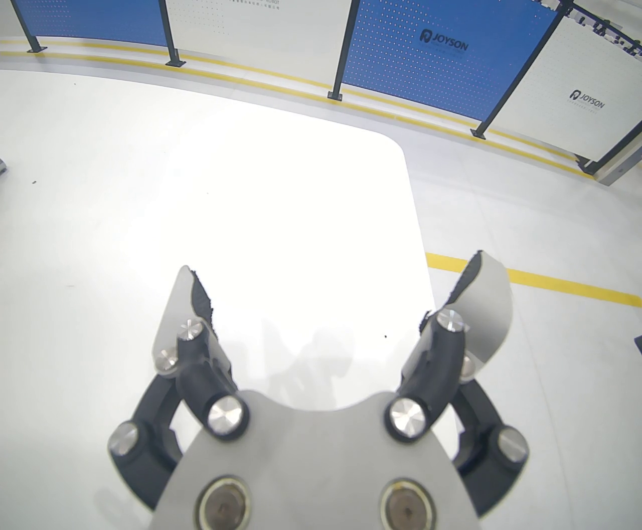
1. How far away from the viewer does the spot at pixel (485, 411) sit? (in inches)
~2.8 inches
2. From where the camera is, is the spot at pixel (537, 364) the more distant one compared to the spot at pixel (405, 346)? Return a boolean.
true
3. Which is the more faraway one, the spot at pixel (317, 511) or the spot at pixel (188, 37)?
the spot at pixel (188, 37)
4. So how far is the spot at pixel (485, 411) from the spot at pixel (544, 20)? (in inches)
~98.4 inches
